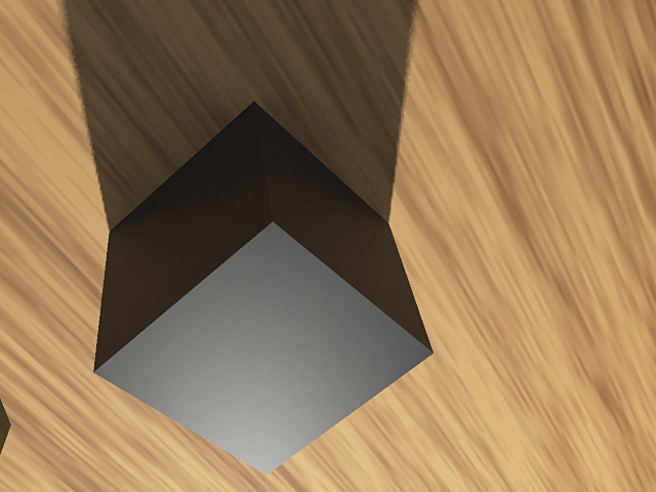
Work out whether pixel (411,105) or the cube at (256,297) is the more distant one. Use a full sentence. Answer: Seen from the camera, of pixel (411,105) and the cube at (256,297) the further one is pixel (411,105).
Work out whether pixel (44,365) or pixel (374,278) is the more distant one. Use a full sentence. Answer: Seen from the camera, of pixel (44,365) and pixel (374,278) the further one is pixel (44,365).
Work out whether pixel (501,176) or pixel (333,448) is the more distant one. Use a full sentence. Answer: Seen from the camera, of pixel (501,176) and pixel (333,448) the further one is pixel (333,448).
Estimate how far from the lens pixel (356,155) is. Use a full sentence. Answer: The camera's distance to pixel (356,155) comes out to 194 mm.
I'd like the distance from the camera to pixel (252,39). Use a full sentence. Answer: The z-distance from the camera to pixel (252,39) is 175 mm.
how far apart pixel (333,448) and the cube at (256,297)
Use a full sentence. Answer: As the crow flies, pixel (333,448) to the cube at (256,297) is 107 mm.
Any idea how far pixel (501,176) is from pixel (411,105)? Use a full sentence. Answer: distance from pixel (501,176) to pixel (411,105) is roughly 30 mm
